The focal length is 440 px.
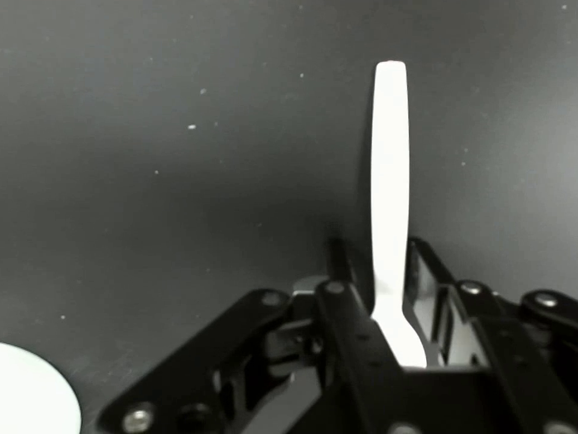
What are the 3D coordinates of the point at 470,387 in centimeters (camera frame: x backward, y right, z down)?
(-9.1, 3.8, 3.5)

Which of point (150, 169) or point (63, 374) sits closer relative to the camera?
point (150, 169)

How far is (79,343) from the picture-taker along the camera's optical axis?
187 millimetres

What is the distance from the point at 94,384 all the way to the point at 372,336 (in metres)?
0.148

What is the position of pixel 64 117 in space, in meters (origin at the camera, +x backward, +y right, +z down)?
(-0.159, -0.080, -0.035)

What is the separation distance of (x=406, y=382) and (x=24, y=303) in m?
0.164

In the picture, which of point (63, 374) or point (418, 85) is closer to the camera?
point (418, 85)

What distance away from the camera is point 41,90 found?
157mm

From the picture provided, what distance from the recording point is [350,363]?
0.089 m

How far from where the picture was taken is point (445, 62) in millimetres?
150

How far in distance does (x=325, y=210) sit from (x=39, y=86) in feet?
0.361

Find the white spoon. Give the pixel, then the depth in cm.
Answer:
(391, 156), 15.7 cm

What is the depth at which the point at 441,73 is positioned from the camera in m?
0.152

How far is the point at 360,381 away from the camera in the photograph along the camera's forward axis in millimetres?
83

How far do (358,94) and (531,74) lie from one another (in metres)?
0.060

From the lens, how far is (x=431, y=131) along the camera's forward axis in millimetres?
158

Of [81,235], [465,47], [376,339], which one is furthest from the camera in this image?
[81,235]

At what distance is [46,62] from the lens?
154mm
